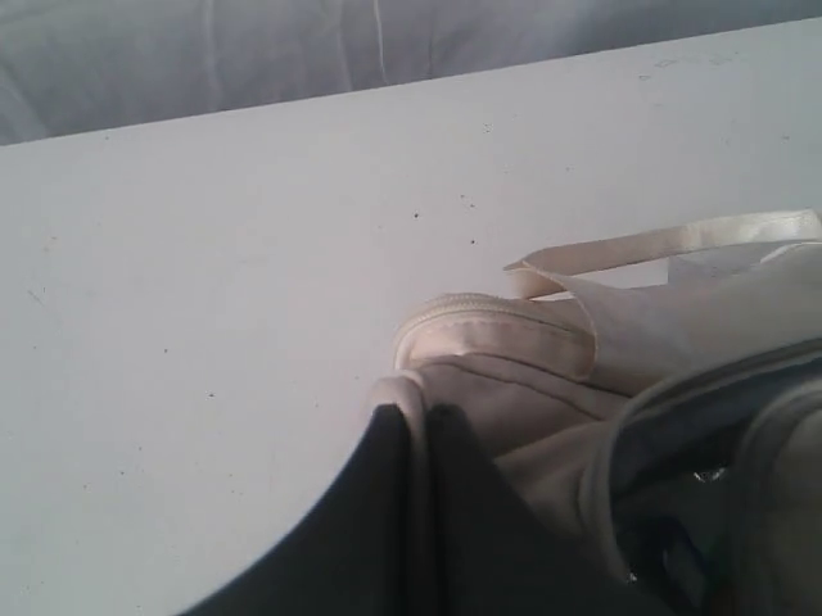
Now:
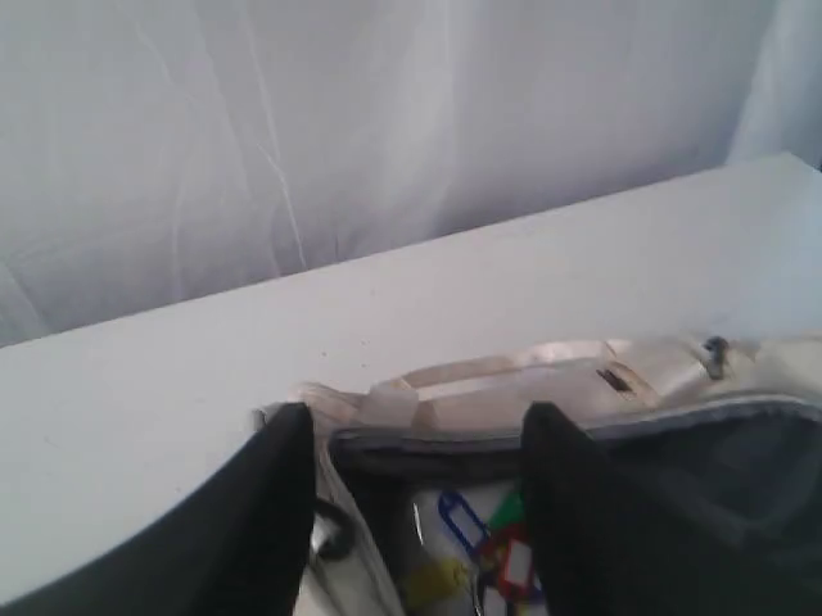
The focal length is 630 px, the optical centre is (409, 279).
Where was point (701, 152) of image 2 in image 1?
out of view
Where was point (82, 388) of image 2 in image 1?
[83, 222]
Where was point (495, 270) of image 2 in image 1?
[660, 111]
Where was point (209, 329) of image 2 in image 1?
[256, 156]
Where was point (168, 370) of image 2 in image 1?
[200, 210]
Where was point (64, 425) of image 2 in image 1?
[58, 273]
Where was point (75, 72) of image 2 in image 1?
out of view
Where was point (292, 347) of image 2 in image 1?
[369, 196]
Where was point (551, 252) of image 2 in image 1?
[743, 92]
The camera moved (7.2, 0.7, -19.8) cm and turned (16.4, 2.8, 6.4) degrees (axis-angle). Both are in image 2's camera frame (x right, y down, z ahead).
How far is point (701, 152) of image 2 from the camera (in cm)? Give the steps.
Same point in image 1: out of view, so can't triangulate
Depth: about 95.9 cm
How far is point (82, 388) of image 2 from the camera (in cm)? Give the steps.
Same point in image 1: (83, 222)
Lens distortion: small
With the camera's turn undone = (83, 222) rotated by (-16.4, -2.8, -6.4) degrees = (40, 446)
Shift in y = 446 - 388 = 58 px
Pixels from centre = 446 - 279 = 167 px
Depth = (focal length * move down - pixels from centre * move ahead) / shift = (630 * 0.7 - 167 * (-19.8)) / 58 = (441 - (-3306.6)) / 58 = 3747.6 / 58 = 64.6 cm
